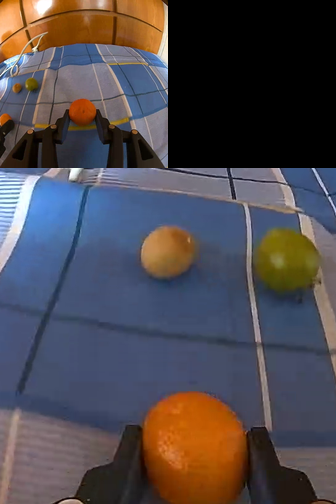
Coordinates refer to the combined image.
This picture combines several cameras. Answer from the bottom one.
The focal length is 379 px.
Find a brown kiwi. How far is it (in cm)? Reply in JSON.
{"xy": [168, 252], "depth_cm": 17.6}
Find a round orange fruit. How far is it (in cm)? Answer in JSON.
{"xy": [194, 454], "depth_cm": 9.8}
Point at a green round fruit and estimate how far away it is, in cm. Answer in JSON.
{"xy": [287, 261], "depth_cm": 17.6}
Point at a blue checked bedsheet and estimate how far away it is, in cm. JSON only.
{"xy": [12, 291], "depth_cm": 16.3}
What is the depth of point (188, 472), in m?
0.098
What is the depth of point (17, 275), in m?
0.170
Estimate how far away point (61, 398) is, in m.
0.135
